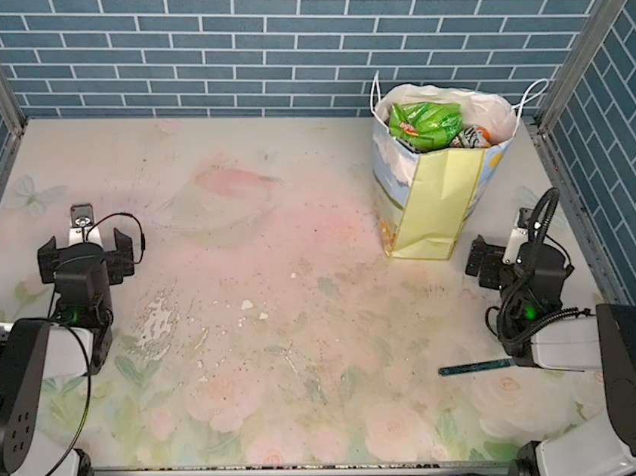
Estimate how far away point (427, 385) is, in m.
0.874
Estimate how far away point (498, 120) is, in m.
0.939
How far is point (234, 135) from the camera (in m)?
1.246
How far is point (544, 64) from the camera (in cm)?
117.5
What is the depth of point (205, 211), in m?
1.089
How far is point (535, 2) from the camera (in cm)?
106.0
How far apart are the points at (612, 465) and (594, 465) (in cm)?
2.4
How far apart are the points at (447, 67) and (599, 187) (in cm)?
38.1
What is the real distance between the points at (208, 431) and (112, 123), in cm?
71.8
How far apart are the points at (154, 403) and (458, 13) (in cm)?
88.8
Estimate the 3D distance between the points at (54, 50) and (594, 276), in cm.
113.6
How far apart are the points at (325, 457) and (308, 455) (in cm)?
2.5
